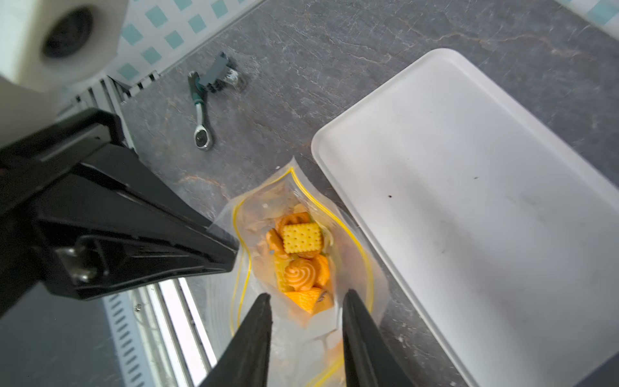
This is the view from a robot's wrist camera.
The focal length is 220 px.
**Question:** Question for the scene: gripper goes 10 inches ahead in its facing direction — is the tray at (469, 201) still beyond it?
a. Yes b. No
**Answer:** b. No

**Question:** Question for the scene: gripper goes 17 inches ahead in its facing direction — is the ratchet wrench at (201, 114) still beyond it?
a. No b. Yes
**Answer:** a. No

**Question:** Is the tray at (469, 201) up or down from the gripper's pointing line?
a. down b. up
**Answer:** a. down

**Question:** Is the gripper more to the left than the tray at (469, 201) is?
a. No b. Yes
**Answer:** b. Yes

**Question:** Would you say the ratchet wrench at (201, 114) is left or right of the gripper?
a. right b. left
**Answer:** b. left

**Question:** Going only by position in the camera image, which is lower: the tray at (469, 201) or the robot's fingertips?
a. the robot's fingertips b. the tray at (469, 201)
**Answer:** a. the robot's fingertips

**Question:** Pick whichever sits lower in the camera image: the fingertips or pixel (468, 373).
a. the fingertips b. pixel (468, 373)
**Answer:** b. pixel (468, 373)

